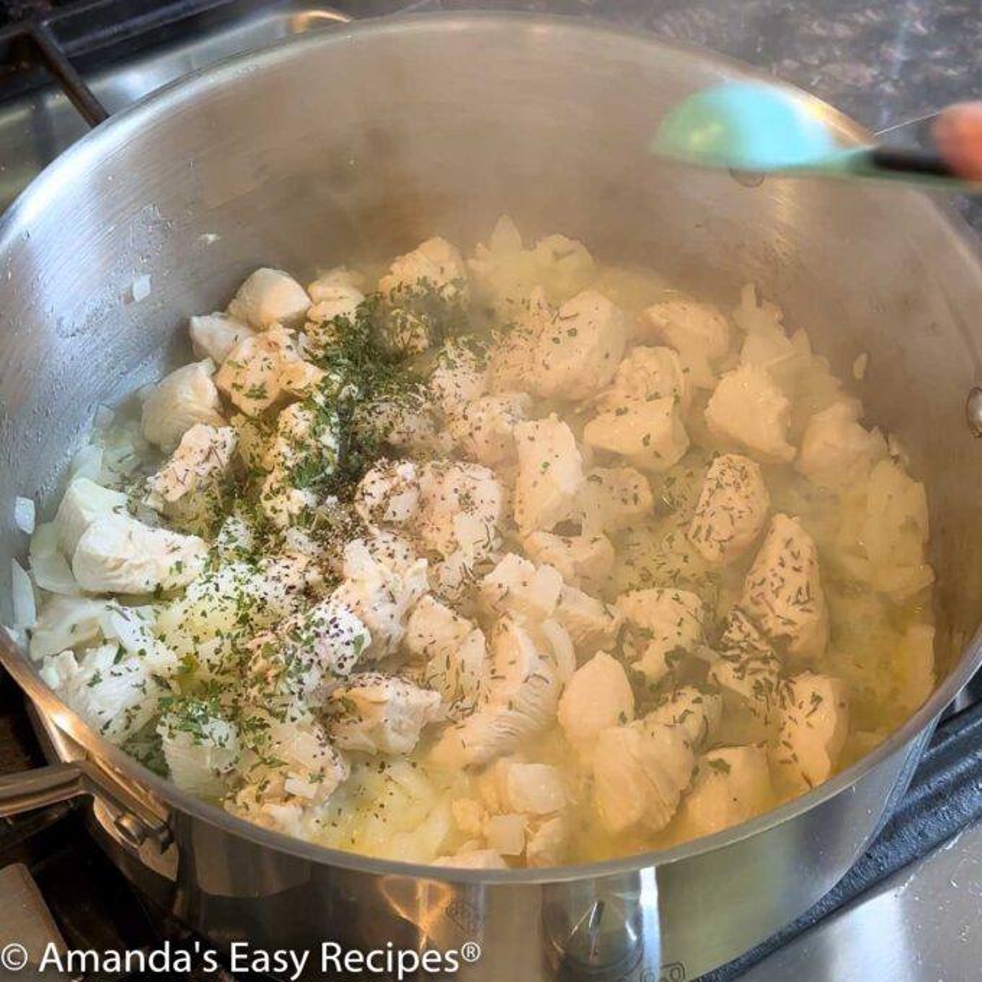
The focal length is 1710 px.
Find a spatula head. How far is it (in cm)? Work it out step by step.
Location: (745, 129)
Endpoints: (659, 129), (833, 132)
Size in the image = sqrt((833 - 659)**2 + (132 - 129)**2) = 174 px
Actual size ~ 5.0 cm
Depth = focal length * actual size / size in the image = 1710 * 5.0 / 174 = 49.1 cm
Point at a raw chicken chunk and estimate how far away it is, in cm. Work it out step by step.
Location: (504, 702)
Endpoints: (459, 767), (536, 650)
Size in the image = sqrt((536 - 459)**2 + (767 - 650)**2) = 140 px
Actual size ~ 3.7 cm
Depth = focal length * actual size / size in the image = 1710 * 3.7 / 140 = 45.2 cm
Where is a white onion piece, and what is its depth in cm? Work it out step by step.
Location: (22, 597)
Endpoints: (15, 559), (26, 627)
Size in the image = sqrt((26 - 15)**2 + (627 - 559)**2) = 69 px
Actual size ~ 1.9 cm
Depth = focal length * actual size / size in the image = 1710 * 1.9 / 69 = 47.1 cm
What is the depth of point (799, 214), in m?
0.522
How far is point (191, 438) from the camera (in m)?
0.513
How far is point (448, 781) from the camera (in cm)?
45.5
